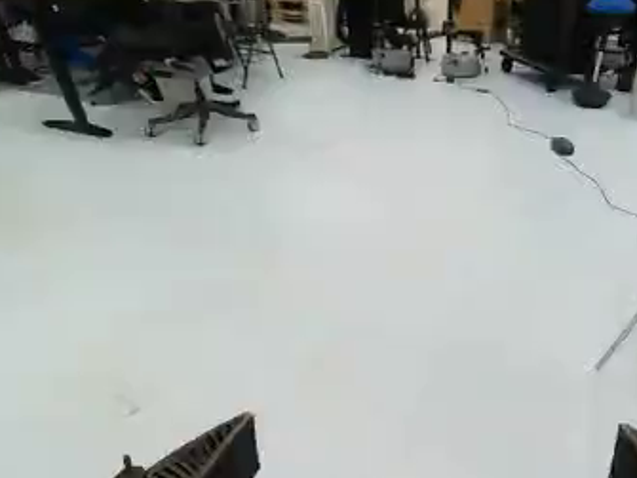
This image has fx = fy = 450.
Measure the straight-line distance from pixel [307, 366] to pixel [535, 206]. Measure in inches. 53.1
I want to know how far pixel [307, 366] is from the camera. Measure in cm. 129.9
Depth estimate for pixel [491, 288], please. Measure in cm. 150.7
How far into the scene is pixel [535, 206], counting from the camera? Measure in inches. 78.8
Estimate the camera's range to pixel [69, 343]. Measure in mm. 1521
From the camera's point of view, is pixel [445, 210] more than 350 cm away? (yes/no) no
